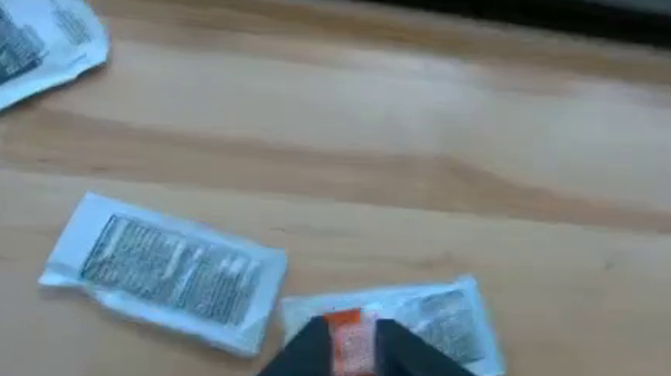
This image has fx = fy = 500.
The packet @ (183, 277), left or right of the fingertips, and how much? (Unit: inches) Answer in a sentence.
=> I need to move sideways to line up with the packet @ (183, 277), and the move is 1.9 inches left.
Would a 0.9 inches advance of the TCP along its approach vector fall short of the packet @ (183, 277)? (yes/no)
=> Yes.
